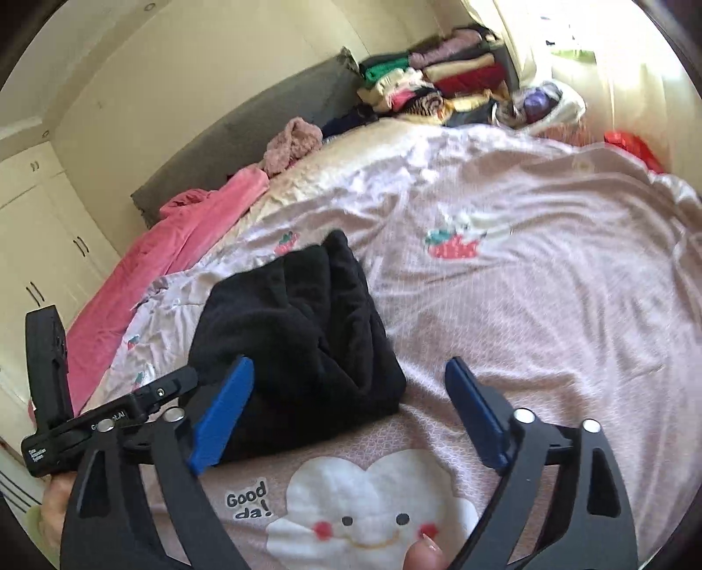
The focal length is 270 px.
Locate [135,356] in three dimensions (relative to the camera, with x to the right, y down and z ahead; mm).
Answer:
(-497, 160, 469)

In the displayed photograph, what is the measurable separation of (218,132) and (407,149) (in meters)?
1.73

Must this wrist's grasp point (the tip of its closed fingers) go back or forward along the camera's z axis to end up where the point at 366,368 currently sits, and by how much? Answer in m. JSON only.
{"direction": "forward", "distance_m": 0.029}

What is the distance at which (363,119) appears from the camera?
1.51m

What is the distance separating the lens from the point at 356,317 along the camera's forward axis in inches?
7.73

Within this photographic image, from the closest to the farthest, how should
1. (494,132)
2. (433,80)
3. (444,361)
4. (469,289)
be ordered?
(444,361) < (469,289) < (494,132) < (433,80)

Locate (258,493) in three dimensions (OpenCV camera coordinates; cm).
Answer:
(-6.8, 15.6, 15.2)

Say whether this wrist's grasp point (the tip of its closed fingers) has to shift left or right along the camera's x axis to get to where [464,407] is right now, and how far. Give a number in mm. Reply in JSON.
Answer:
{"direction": "right", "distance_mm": 40}

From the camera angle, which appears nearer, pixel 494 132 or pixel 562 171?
pixel 562 171

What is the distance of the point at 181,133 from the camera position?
5.576 feet

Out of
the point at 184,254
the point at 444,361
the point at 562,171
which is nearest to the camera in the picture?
the point at 444,361

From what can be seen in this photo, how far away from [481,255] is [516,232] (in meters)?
0.05

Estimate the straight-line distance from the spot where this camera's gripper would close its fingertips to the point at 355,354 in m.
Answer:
0.04

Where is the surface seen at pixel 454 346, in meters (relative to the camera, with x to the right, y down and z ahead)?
(0.073, 0.041, 0.174)

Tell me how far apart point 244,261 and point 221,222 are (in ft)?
1.81

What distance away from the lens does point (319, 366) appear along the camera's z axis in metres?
0.16

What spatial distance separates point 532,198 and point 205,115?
7.873 feet

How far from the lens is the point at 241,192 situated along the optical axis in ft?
3.37

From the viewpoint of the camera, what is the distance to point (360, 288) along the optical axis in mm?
235

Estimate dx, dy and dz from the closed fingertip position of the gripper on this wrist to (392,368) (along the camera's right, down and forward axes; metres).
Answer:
(0.027, 0.015, 0.036)

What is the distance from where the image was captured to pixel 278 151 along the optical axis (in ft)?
4.73

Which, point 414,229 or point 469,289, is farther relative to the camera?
point 414,229

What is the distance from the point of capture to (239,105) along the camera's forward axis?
1689 millimetres

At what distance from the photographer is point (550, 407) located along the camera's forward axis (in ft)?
0.36

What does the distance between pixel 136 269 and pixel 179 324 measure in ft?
2.00

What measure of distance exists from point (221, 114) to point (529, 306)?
241.2 centimetres
